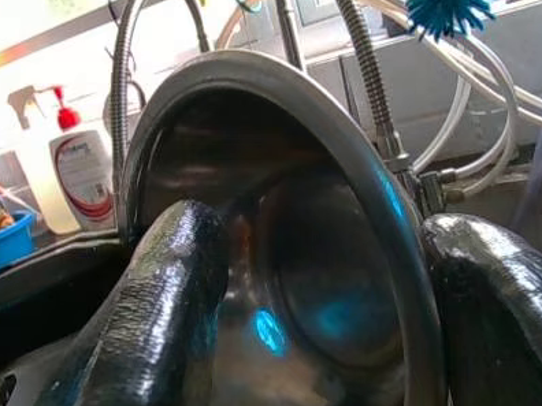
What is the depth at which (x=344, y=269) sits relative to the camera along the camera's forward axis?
142 millimetres

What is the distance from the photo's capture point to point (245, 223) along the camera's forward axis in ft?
0.506

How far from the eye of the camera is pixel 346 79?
521 mm

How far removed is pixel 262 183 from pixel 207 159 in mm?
16

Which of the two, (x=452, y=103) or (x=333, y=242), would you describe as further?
(x=452, y=103)

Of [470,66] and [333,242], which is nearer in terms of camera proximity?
[333,242]

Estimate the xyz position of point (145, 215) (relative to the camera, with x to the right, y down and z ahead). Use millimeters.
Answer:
(-37, 3, 160)

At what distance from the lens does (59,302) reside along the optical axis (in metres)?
0.150

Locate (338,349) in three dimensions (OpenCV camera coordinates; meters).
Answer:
(0.018, 0.038, 0.142)

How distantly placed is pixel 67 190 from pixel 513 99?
52.6 centimetres

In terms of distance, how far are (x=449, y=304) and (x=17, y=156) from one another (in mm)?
795

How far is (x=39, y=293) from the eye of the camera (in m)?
0.149

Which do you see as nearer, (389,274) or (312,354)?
(389,274)

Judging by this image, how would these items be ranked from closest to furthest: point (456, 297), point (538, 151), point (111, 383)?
point (111, 383) → point (456, 297) → point (538, 151)

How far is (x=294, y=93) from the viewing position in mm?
96

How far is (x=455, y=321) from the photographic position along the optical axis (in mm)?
77

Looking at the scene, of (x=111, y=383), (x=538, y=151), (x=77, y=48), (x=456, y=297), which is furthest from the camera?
(x=77, y=48)

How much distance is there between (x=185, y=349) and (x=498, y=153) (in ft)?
1.154

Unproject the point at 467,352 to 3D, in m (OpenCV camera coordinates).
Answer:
(0.027, 0.020, 0.074)

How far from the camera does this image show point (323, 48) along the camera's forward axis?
0.528m

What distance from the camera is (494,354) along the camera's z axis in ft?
0.220

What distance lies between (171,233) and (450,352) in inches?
1.77

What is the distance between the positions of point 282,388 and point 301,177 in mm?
57
